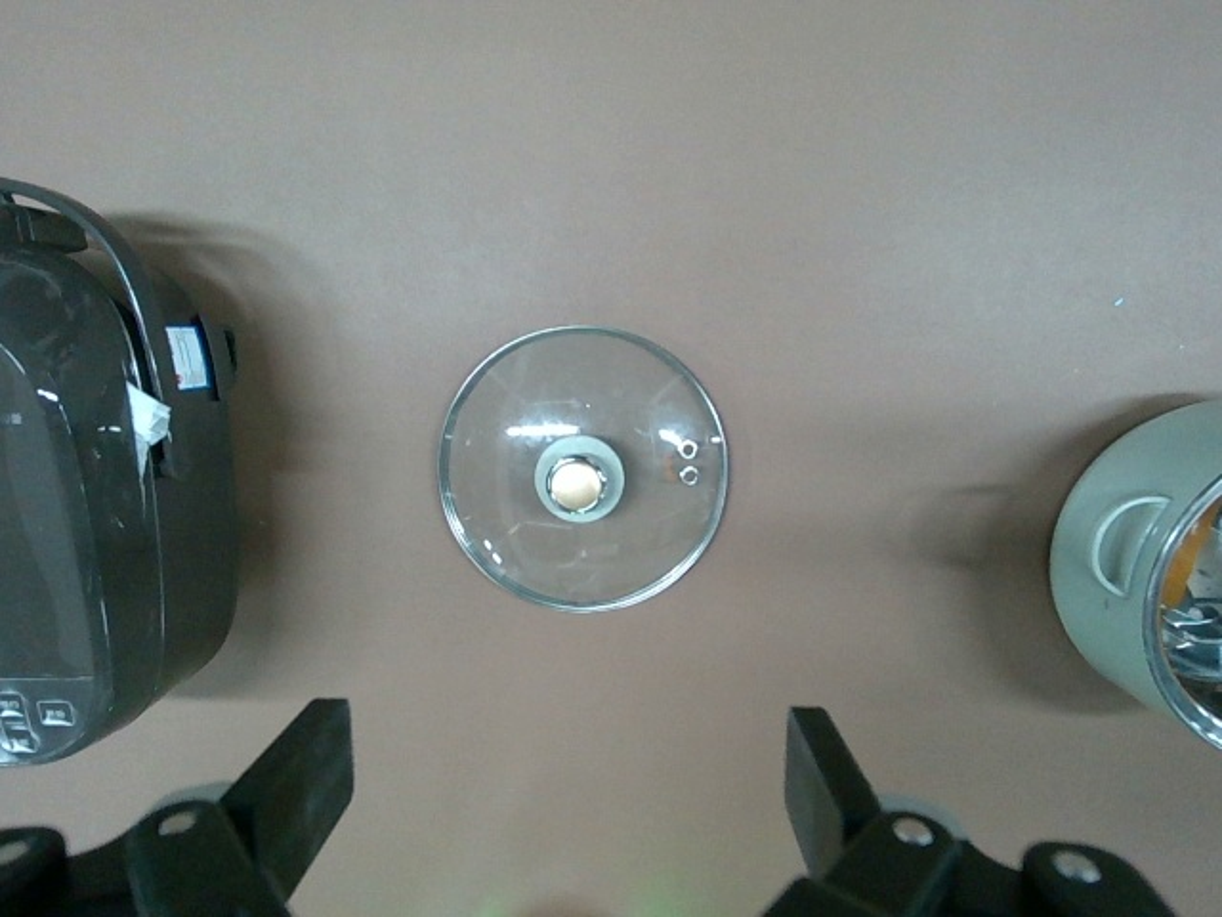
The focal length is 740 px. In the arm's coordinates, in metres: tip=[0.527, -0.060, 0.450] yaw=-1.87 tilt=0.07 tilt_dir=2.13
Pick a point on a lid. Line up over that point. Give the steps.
Lid: at (583, 467)
Going straight down, the gripper lands at: (629, 465)
Error right in the picture ≈ -0.032 m
Error up in the picture ≈ 0.007 m
Picture right, in the arm's axes = (cos(yaw), sin(yaw)) = (cos(-1.87), sin(-1.87)) = (-0.295, -0.956)
Picture up, in the arm's axes = (-sin(yaw), cos(yaw)) = (0.956, -0.295)
Move = error right · picture right + error up · picture up = -0.032 · (-0.295, -0.956) + 0.007 · (0.956, -0.295) = (0.016, 0.029) m
Goal = tip + move = (0.527, -0.060) + (0.016, 0.029) = (0.543, -0.031) m
Distance to move = √(0.016² + 0.029²) = 0.033 m
Lined up before the move (within 0.02 m)? 0.033 ≥ 0.02, so no
